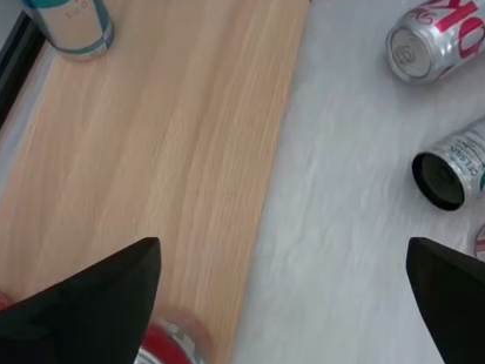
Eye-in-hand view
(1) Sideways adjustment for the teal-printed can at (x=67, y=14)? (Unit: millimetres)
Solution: left: 136 millimetres
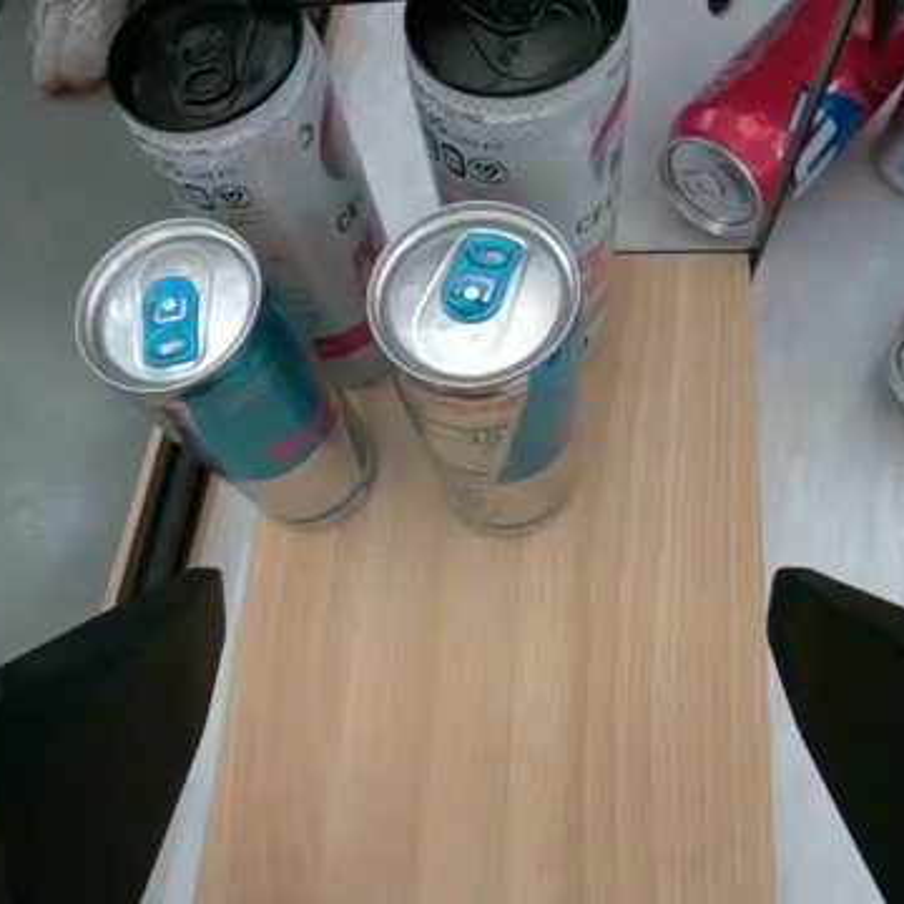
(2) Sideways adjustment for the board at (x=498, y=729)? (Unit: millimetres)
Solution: right: 19 millimetres
